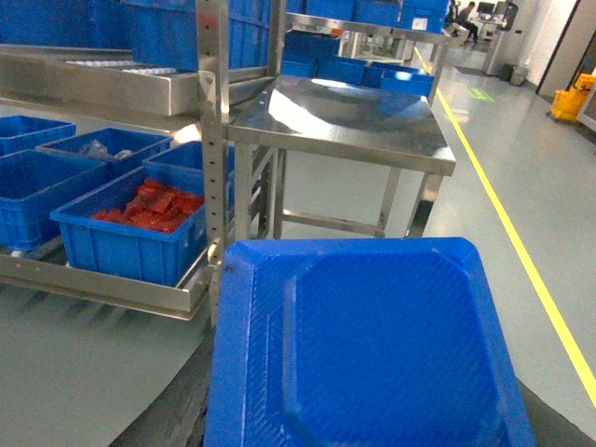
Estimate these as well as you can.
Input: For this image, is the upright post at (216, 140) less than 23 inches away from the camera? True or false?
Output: false
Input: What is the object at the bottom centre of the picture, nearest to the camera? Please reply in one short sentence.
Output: It is a smooth blue object with a squarish face and rounded corners.
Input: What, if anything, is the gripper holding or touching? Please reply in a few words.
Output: A blue squarish object.
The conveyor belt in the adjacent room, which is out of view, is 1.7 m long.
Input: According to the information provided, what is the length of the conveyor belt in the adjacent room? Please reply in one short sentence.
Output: The conveyor belt in the adjacent room is 1.7 m long.
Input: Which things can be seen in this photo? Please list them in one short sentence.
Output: The photo shows blue containers, red items, a metal table, metal racking and a grey floor with a yellow line.
